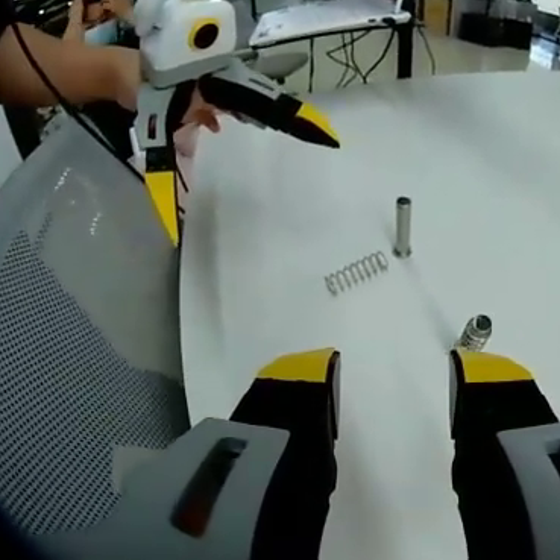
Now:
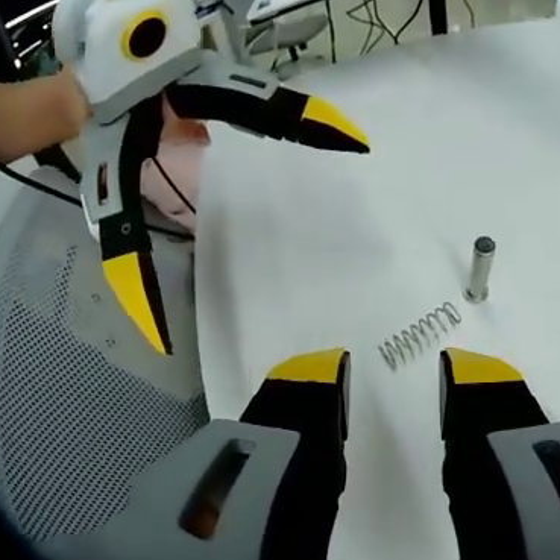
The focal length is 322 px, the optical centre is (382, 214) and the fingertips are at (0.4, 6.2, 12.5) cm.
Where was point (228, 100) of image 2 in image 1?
[245, 95]
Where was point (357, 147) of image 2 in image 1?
[331, 143]
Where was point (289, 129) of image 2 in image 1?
[284, 124]
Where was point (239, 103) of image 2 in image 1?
[252, 99]
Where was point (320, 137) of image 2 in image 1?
[306, 132]
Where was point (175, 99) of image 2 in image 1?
[204, 88]
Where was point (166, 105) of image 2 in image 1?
[196, 91]
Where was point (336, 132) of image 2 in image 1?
[318, 130]
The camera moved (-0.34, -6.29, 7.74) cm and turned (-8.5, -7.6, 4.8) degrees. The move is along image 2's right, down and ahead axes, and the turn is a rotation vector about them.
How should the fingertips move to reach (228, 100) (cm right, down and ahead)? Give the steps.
Match in image 1: (245, 95)
Lens distortion: too large to triangulate
Depth ~ 16.3 cm
Right of the camera ~ -8.9 cm
Down from the camera ~ -6.6 cm
From the fingertips = (right, down, depth) - fingertips = (-8.9, -6.6, 16.3) - (0.4, 6.2, 12.5) = (-9.3, -12.8, 3.8) cm
Is that point where the fingertips would close? no
